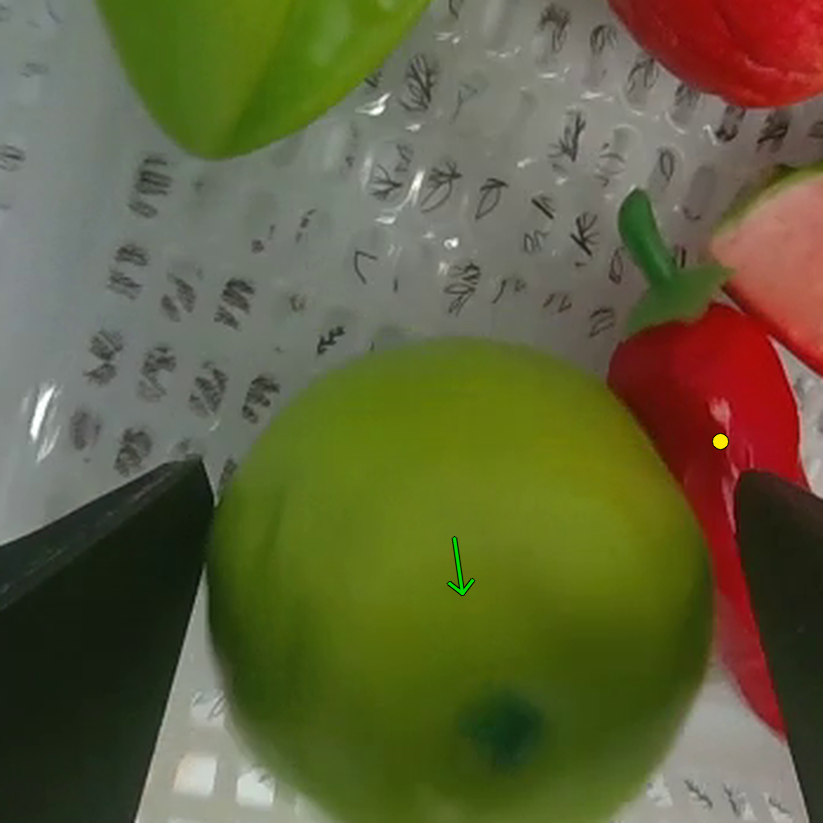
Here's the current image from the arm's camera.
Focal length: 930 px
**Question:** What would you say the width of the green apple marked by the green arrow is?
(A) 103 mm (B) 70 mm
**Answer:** B

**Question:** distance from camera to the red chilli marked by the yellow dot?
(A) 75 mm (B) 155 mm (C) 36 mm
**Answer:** B

